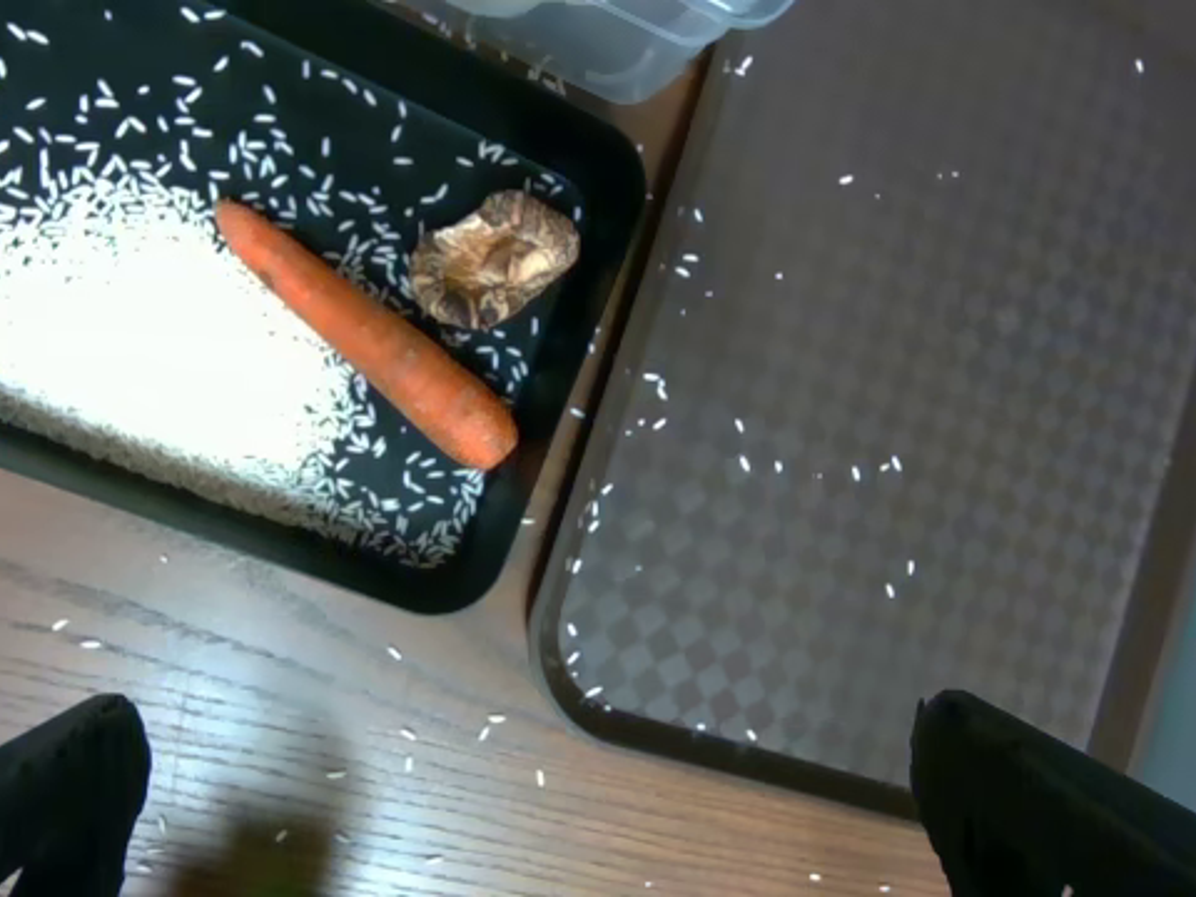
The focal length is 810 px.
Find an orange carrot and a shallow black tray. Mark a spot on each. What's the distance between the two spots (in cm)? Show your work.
Orange carrot: pixel (434, 389), depth ≈ 28.8 cm
Shallow black tray: pixel (472, 85), depth ≈ 30.0 cm
Offset across the image ≈ 11.5 cm
Depth offset = 30.0 − 28.8 = 1.2 cm
Straight-line distance = √(offset across the image² + depth offset²) = √(11.5² + 1.2²) = 11.6 cm
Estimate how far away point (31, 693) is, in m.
0.29
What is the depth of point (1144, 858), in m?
0.06
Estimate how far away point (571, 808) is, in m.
0.33
